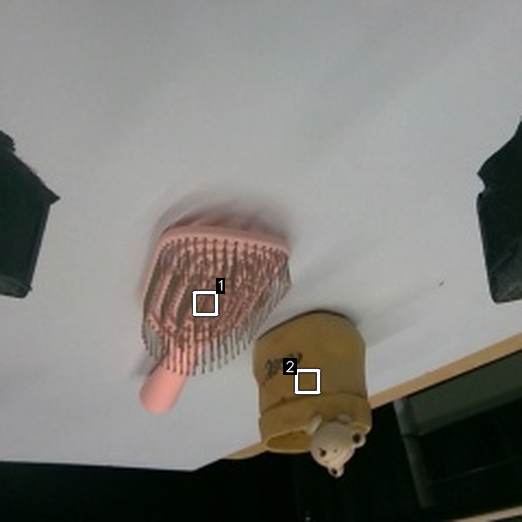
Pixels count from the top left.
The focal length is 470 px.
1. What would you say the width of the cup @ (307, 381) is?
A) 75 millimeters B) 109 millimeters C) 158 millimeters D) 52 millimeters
A) 75 millimeters
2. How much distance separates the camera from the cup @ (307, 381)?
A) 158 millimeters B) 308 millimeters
B) 308 millimeters
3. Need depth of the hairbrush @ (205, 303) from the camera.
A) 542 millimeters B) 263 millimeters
B) 263 millimeters
